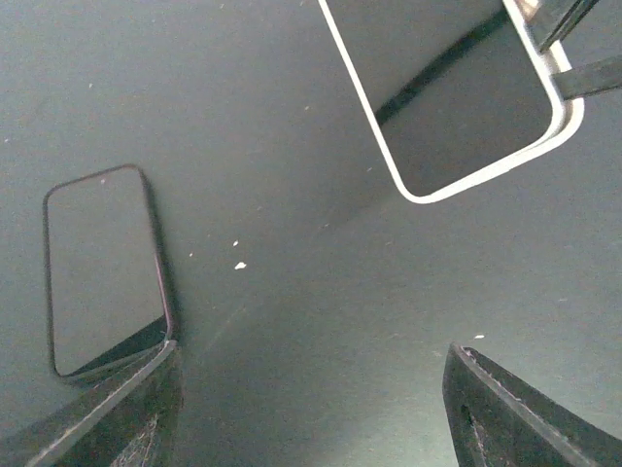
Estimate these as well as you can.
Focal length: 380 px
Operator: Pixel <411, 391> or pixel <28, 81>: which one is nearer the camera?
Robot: pixel <411, 391>
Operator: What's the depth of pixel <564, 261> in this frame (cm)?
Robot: 25.5
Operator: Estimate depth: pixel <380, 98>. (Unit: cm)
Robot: 18.0
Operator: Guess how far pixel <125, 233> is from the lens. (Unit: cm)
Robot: 26.3
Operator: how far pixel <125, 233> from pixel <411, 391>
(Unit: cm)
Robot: 21.2
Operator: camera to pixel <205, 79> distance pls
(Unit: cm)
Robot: 35.0
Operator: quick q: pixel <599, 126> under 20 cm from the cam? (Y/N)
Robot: N
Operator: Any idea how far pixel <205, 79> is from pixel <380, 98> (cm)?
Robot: 22.9
